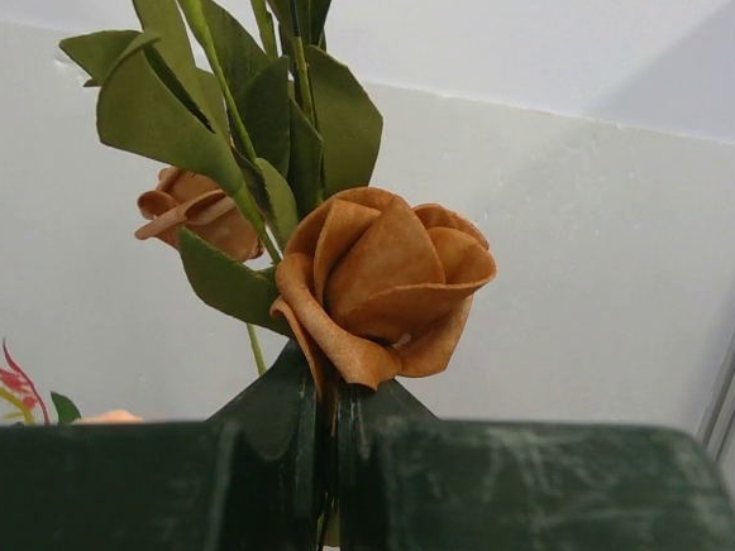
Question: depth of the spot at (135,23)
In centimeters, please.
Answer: 41.2 cm.

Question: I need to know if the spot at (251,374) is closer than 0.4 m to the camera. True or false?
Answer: False.

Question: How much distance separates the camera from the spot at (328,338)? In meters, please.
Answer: 0.098 m.

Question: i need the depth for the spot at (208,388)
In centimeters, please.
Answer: 52.7 cm.

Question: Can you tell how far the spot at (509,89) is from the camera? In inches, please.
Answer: 21.5 in.

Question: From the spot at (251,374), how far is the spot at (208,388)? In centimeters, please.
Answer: 4.3 cm.

